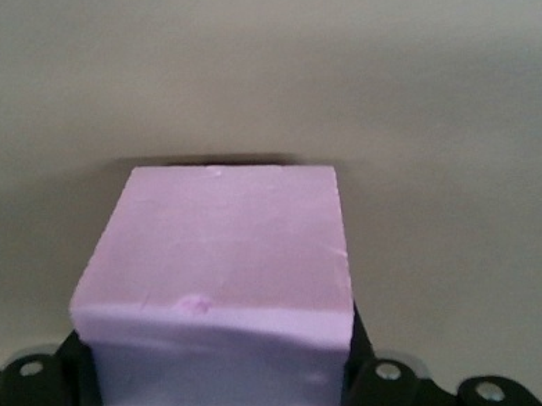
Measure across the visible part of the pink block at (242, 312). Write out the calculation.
True size: about 6.0 cm
Endpoints: (71, 312), (352, 312)
Apparent size = 352 - 71 = 281 px
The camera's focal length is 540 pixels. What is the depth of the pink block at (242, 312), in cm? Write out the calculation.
Depth = focal length * true size / apparent size = 540 * 6.0 / 281 = 11.5 cm
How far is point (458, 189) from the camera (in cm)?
18.9
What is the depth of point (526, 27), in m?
0.168
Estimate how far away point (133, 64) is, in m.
0.166
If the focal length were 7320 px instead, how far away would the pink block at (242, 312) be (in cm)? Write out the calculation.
Depth = focal length * true size / apparent size = 7320 * 6.0 / 281 = 156.3 cm
